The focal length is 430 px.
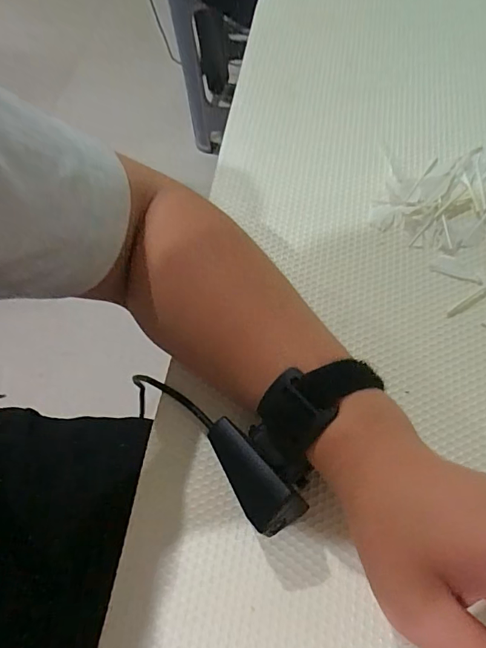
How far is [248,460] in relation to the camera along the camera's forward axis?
9.49 inches

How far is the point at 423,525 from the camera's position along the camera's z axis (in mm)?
149

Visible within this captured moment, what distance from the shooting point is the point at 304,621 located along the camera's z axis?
0.21m

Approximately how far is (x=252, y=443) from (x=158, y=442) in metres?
0.08

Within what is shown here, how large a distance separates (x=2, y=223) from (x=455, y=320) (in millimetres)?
277

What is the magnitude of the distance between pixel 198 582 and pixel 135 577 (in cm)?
3.9

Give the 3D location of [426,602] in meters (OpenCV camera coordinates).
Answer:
(0.069, 0.105, 0.136)

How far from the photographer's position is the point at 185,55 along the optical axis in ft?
4.83

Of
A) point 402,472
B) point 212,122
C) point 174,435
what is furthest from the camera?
point 212,122

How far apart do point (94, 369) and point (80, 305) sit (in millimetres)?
165

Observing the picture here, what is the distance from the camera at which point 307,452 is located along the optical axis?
0.22 meters

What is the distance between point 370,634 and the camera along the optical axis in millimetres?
202

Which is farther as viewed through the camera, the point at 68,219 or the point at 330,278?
the point at 330,278

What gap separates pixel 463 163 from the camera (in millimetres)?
380

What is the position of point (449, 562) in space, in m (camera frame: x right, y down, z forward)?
(0.077, 0.089, 0.135)

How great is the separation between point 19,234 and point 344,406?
0.18 metres

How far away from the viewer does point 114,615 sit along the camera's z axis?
243 mm

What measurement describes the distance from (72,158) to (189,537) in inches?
8.75

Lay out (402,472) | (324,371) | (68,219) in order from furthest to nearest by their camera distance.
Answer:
(68,219) > (324,371) > (402,472)

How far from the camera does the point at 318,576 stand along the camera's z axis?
0.23 m

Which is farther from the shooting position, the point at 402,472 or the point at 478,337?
the point at 478,337

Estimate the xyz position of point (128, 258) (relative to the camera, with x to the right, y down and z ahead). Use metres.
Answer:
(-0.072, -0.038, 0.332)
